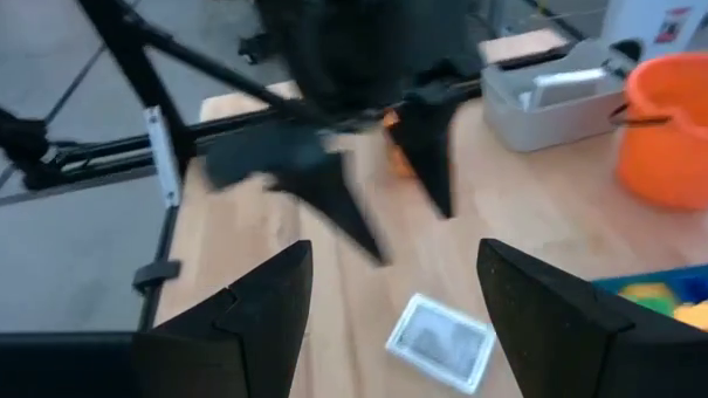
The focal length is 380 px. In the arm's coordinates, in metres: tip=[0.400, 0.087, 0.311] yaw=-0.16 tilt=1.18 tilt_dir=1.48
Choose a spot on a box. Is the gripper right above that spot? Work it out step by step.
Box: at (441, 336)
Going straight down, the gripper lands: below the picture
Error right in the picture ≈ 0.023 m
Error up in the picture ≈ 0.105 m
Picture right, in the arm's axes = (cos(yaw), sin(yaw)) = (cos(-0.16), sin(-0.16)) = (0.987, -0.159)
Picture up, in the arm's axes = (-sin(yaw), cos(yaw)) = (0.159, 0.987)
Move = error right * picture right + error up * picture up = 0.023 * (0.987, -0.159) + 0.105 * (0.159, 0.987) = (0.039, 0.100) m
Goal = tip + move = (0.400, 0.087) + (0.039, 0.100) = (0.439, 0.187) m
Distance to move = sqrt(0.039^2 + 0.100^2) = 0.107 m
Lined up (within 0.02 m)? 0.107 >= 0.02, so no
